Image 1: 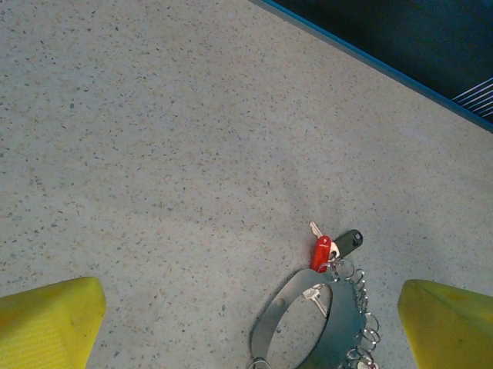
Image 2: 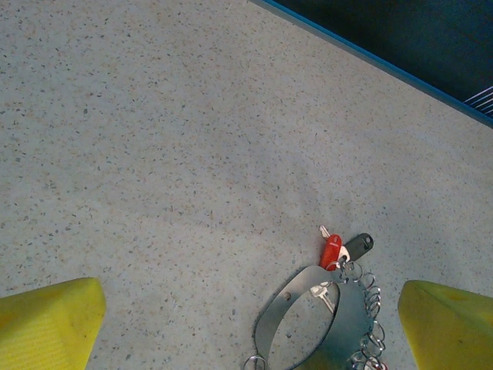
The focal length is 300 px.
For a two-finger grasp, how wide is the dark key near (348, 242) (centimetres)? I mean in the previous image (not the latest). 2.5
